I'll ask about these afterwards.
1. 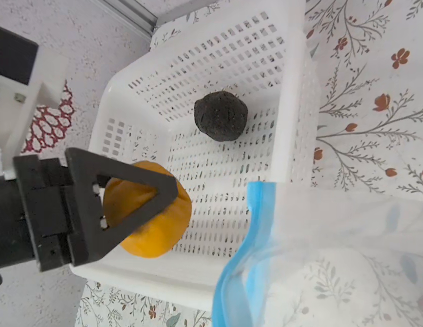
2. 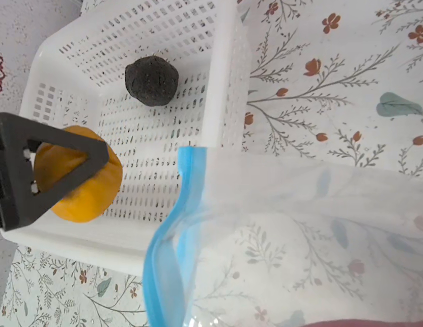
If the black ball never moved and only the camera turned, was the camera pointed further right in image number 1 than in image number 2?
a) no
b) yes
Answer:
a) no
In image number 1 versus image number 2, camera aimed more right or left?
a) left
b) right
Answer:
a) left
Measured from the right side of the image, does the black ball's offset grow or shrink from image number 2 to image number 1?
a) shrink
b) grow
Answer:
a) shrink
